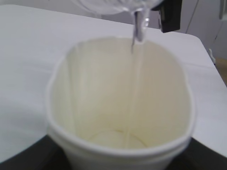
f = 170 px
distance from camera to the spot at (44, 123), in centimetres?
19.4cm
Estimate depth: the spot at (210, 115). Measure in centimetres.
23.0cm
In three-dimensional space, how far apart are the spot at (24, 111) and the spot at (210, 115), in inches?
9.1in
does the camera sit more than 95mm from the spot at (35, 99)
yes
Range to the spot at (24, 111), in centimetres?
20.4cm
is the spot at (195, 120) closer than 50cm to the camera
yes
